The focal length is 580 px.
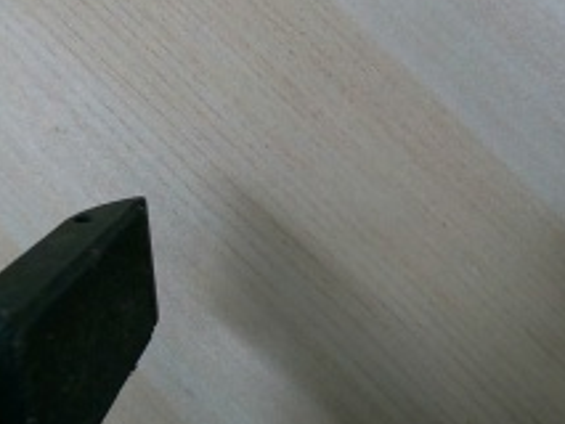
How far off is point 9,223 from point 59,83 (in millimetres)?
31

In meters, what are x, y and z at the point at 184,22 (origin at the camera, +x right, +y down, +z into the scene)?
(-0.020, -0.039, 0.120)

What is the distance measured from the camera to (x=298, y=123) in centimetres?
11.5

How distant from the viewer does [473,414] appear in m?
0.110

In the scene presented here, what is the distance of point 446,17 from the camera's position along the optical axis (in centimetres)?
10.9

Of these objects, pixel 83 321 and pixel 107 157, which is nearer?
pixel 83 321

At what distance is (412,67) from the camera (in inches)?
4.36

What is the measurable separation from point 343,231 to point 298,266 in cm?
1.1

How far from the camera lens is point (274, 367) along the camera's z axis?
11.8 cm

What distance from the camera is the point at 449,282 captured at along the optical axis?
4.35 inches

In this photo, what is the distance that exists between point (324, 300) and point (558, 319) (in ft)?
0.149

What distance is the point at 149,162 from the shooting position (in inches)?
4.79

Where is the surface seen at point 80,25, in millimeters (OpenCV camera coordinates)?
(-42, -39, 124)

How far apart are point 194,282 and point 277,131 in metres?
0.035

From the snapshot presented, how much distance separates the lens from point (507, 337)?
10.9 centimetres

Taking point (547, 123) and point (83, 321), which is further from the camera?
point (547, 123)

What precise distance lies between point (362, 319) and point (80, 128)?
0.070m

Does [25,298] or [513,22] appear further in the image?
[513,22]

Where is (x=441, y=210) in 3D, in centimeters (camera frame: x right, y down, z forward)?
(3.1, 0.0, 11.0)

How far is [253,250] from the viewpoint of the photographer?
118 mm
